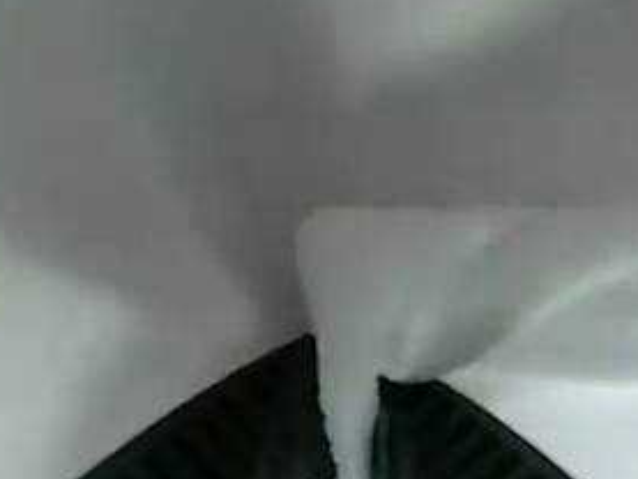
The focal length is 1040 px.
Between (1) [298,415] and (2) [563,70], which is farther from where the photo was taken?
(1) [298,415]

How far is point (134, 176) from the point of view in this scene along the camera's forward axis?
0.11m

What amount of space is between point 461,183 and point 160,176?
0.102 ft

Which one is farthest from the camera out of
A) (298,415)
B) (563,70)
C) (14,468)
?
(14,468)

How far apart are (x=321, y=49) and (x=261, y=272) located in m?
0.03

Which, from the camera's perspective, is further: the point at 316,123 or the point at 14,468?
the point at 14,468

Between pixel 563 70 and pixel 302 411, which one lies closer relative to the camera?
pixel 563 70

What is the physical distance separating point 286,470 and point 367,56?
0.05 meters

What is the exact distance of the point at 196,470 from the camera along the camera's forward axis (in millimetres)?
106

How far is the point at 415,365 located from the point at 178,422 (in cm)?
2.8

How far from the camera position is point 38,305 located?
12.4 centimetres

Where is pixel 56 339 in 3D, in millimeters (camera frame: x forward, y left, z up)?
(126, 31, -12)

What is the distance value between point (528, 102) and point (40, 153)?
5.0 centimetres

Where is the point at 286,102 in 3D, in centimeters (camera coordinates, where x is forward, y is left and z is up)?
(10.0, 0.3, 1.3)

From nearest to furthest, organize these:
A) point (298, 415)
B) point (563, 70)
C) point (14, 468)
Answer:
point (563, 70) → point (298, 415) → point (14, 468)

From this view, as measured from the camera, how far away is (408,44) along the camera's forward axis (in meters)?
0.09

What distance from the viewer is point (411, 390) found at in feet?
0.40

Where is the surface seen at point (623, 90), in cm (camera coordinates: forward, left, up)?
(9.3, -2.8, 1.4)

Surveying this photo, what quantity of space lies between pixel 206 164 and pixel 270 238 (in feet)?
0.04

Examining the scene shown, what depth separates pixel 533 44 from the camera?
0.299ft

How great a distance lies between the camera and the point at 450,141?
9.9 cm

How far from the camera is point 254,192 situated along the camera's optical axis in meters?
0.11

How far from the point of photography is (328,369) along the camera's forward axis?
0.12 metres
